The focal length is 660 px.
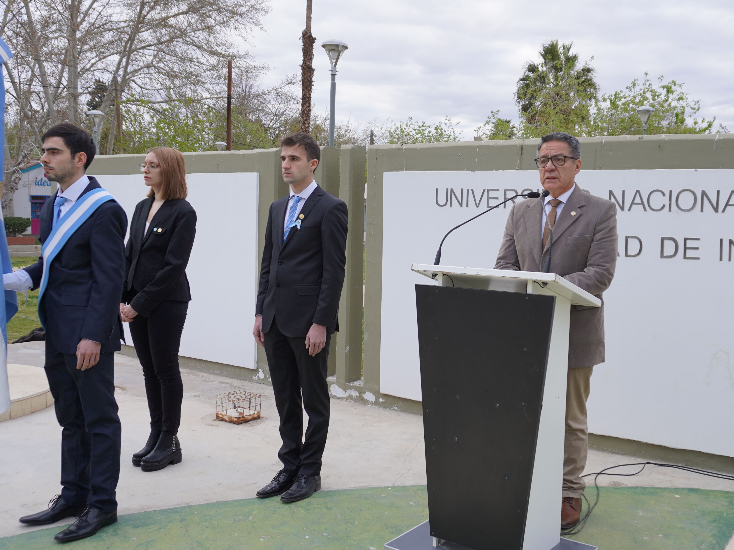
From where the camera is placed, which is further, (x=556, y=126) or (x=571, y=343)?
(x=556, y=126)

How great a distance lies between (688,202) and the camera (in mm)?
3868

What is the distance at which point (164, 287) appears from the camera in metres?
3.90

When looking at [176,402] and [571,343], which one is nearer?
[571,343]

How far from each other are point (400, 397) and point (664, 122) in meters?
20.3

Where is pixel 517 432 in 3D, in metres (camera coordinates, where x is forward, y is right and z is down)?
(2.50, 0.58, 0.61)

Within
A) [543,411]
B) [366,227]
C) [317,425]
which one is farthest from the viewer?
[366,227]

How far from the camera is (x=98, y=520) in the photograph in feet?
10.6

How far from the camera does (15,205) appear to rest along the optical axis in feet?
133

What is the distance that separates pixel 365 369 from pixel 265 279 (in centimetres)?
202

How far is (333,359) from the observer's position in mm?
6060

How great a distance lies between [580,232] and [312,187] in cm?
149

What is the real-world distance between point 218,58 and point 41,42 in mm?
5551

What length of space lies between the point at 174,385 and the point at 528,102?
2896 cm

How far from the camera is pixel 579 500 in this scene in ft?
10.3

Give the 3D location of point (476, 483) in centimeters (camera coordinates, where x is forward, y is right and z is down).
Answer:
(263, 44, 84)

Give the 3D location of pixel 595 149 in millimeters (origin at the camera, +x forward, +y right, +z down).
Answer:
(4216, 1510, -833)

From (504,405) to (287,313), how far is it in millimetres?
1444

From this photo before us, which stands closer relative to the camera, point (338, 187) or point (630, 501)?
point (630, 501)

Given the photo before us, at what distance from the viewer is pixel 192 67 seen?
24424mm

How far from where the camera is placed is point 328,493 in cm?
369

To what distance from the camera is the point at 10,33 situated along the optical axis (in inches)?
865

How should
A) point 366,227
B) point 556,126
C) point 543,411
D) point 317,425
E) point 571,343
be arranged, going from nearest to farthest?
point 543,411
point 571,343
point 317,425
point 366,227
point 556,126
